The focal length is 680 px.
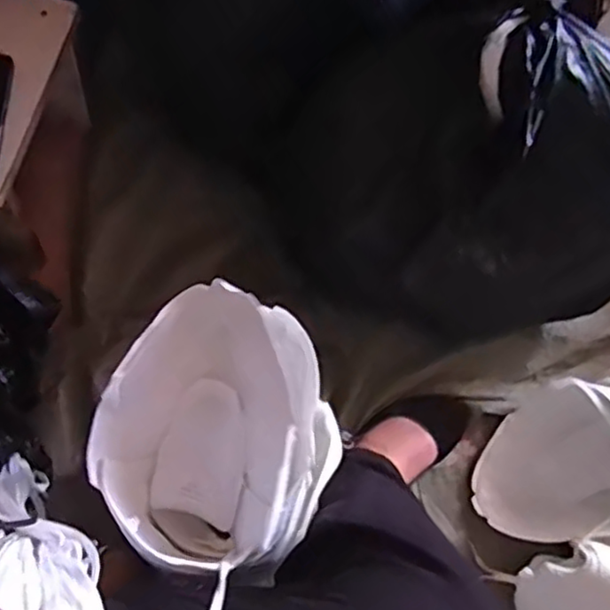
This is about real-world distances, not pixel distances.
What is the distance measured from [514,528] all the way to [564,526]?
5.4cm

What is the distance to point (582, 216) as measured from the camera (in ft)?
2.67

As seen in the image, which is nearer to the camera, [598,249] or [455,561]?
[455,561]

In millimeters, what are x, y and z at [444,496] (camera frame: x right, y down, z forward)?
(178, 251, 890)

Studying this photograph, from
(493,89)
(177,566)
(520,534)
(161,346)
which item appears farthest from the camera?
(520,534)

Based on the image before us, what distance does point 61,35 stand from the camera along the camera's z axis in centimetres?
78.7

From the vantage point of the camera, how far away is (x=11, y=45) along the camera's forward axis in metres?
0.78

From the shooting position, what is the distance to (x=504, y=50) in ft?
2.50

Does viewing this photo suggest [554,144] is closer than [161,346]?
No

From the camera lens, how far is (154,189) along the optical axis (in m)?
0.94

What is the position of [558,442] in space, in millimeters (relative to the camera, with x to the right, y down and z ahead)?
(306, 175, 876)

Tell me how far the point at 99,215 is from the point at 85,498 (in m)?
0.39

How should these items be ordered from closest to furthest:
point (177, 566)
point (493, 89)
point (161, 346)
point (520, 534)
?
point (177, 566) → point (161, 346) → point (493, 89) → point (520, 534)

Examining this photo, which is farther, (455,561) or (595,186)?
(595,186)

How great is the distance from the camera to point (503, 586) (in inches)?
32.87

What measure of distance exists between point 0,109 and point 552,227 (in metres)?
0.62

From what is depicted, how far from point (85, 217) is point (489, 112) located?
0.52 meters

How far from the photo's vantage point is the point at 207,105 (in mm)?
935

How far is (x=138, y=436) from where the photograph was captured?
0.54 m

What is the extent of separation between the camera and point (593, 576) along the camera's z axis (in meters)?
0.74

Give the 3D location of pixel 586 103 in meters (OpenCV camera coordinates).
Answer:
(0.287, -0.203, 0.804)

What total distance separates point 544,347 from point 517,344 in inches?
1.63

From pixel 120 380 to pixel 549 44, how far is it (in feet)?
1.78
